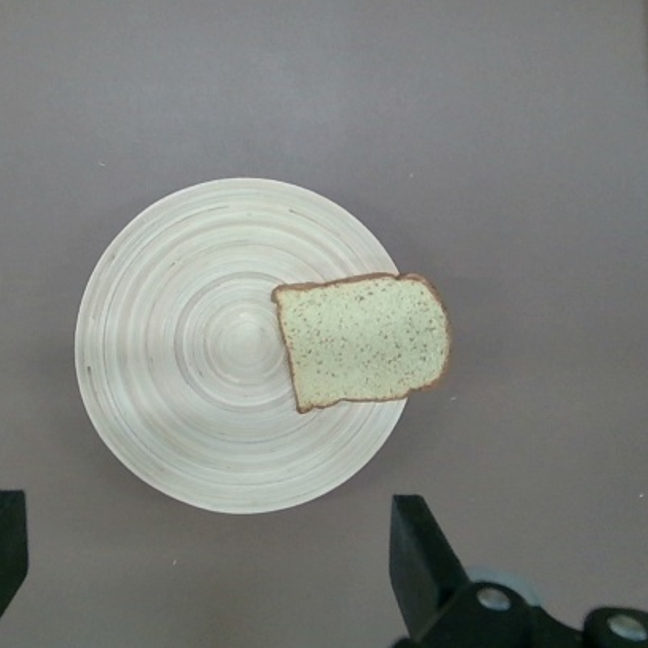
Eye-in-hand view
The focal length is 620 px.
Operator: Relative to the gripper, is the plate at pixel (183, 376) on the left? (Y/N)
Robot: Y
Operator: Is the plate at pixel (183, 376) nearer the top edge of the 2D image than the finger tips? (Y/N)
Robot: Y
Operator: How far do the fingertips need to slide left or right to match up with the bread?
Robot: 109 mm right
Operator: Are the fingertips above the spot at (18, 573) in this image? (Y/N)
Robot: Y
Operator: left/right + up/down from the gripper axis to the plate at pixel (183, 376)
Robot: 51 mm left, then 68 mm down
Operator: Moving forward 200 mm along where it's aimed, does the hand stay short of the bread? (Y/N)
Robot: Y
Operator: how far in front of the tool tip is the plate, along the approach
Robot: Approximately 400 mm
